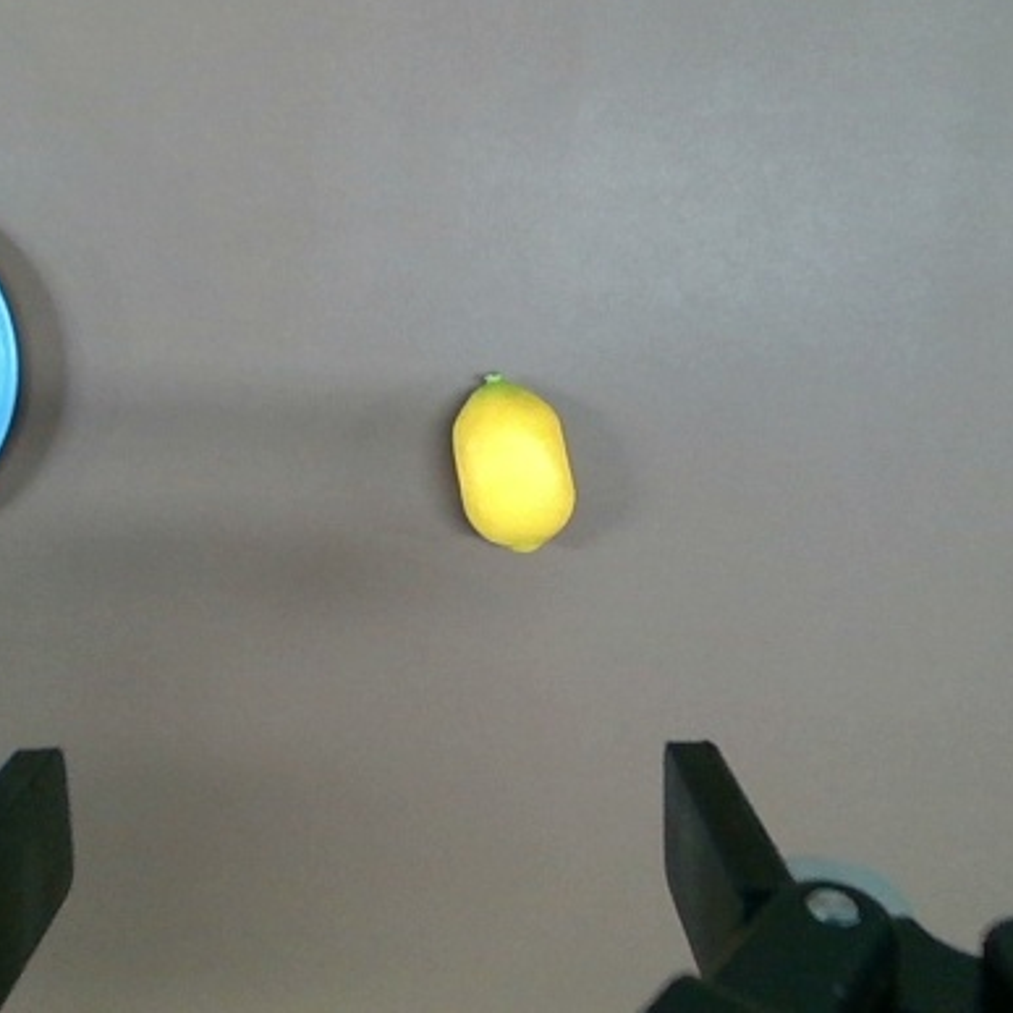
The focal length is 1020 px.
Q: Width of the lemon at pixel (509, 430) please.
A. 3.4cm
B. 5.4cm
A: B
